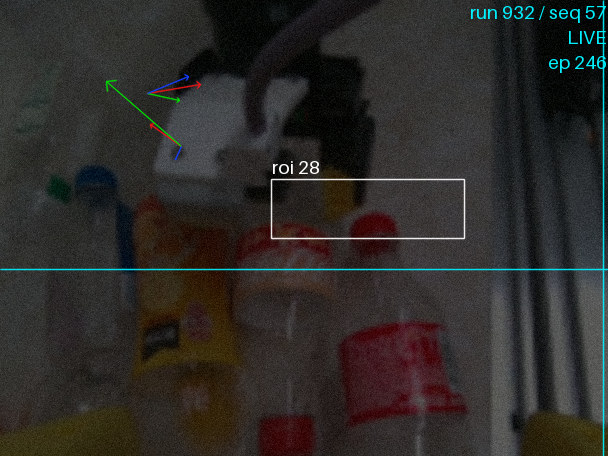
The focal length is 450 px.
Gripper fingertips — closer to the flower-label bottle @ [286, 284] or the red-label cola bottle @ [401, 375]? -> It's the red-label cola bottle that's closer.
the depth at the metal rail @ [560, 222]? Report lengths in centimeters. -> Close to 30.9 centimeters.
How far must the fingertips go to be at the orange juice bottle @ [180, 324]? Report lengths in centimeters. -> 16.8 centimeters from the fingertips.
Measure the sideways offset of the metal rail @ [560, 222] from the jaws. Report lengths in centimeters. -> Just about 16.1 centimeters right.
